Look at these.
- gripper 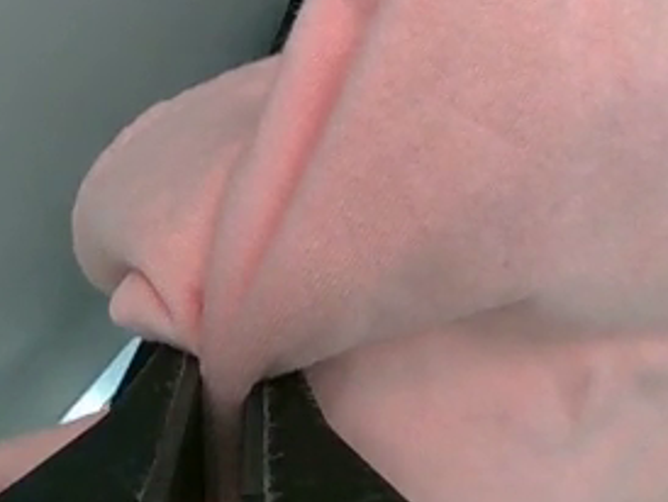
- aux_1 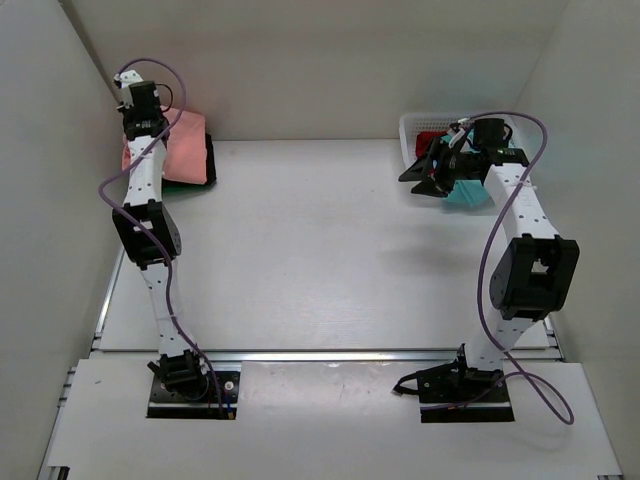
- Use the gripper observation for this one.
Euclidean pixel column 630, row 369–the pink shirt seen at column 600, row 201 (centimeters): 4
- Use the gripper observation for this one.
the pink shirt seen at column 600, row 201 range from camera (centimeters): 15
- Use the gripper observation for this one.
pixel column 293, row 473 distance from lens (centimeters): 9
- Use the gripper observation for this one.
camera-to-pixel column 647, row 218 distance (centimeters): 16
